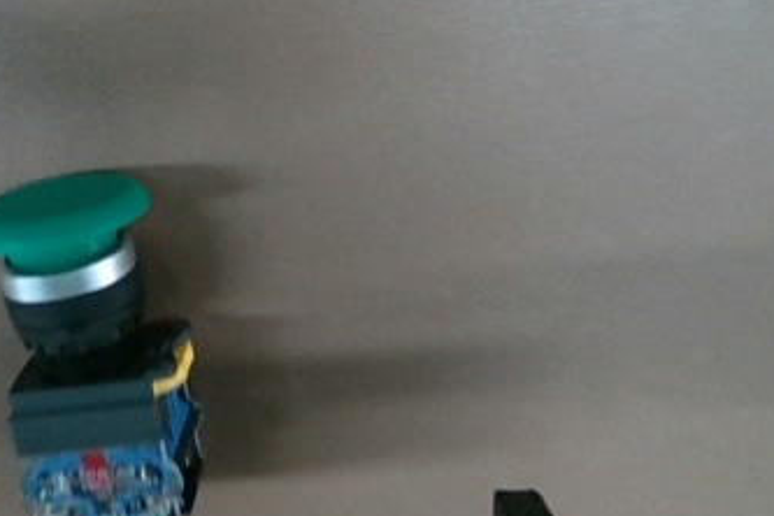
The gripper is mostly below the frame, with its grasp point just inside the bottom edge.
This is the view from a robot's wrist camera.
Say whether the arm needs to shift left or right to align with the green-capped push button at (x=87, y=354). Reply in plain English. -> Compared with the jaws, the green-capped push button at (x=87, y=354) is off to the left.
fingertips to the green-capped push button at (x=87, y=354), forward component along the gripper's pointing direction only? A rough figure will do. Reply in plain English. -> For the fingertips to be even with the green-capped push button at (x=87, y=354), the arm must advance 3 cm.
